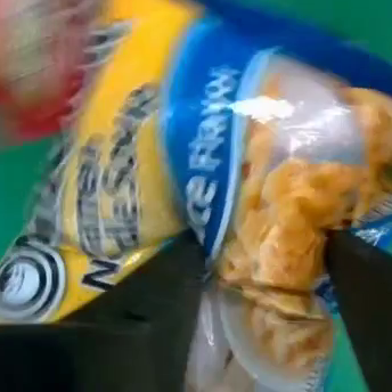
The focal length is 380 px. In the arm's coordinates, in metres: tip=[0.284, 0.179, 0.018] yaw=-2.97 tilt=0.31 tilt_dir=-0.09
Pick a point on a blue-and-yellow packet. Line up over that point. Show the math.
Blue-and-yellow packet: pixel (253, 177)
Going straight down, the gripper lands at: (275, 249)
Gap right in the picture ≈ -0.004 m
Gap up in the picture ≈ 0.024 m
Picture right, in the arm's axes = (cos(yaw), sin(yaw)) = (cos(-2.97), sin(-2.97)) = (-0.985, -0.171)
Picture up, in the arm's axes = (-sin(yaw), cos(yaw)) = (0.171, -0.985)
Move = gap right × picture right + gap up × picture up = -0.004 × (-0.985, -0.171) + 0.024 × (0.171, -0.985) = (0.008, -0.023) m
Target = tip + move = (0.284, 0.179) + (0.008, -0.023) = (0.292, 0.156) m
Length of the move = √(0.008² + (-0.023)²) = 0.024 m
Lined up to begin with (within 0.02 m)? 0.024 ≥ 0.02, so no
